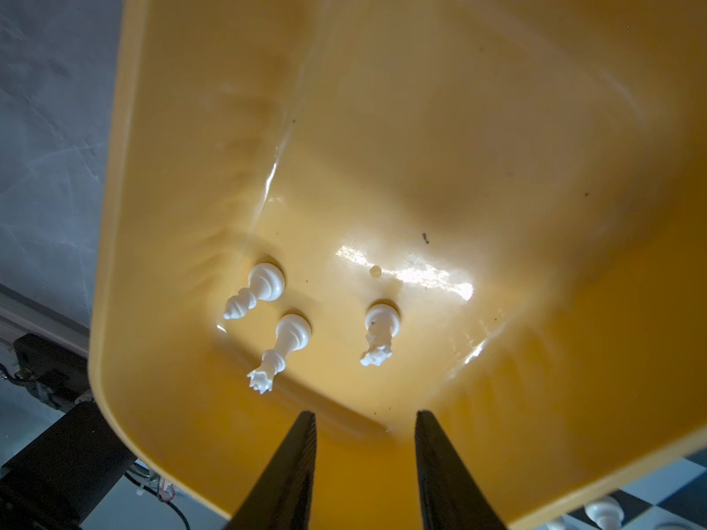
### What's the camera's distance to the surface at (366, 381)? Answer in a sentence.
It's about 17.9 centimetres away.

### What's the camera's distance to the surface at (51, 480)? Answer in a sentence.
It's about 20.5 centimetres away.

### What's the camera's distance to the surface at (493, 290)? Answer in a sentence.
It's about 13.4 centimetres away.

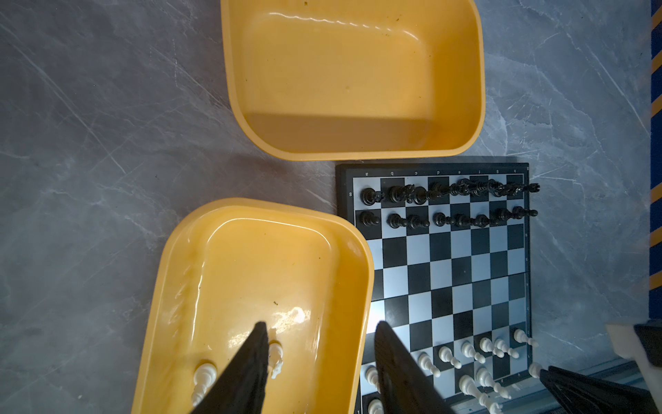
### What's the camera's distance to the surface at (569, 58)? Answer in a sentence.
It's about 37.0 centimetres away.

### What's the camera's distance to the surface at (139, 74)? Answer in a sentence.
It's about 21.0 centimetres away.

### What's the camera's distance to the surface at (272, 326)? Answer in a sentence.
It's about 24.1 centimetres away.

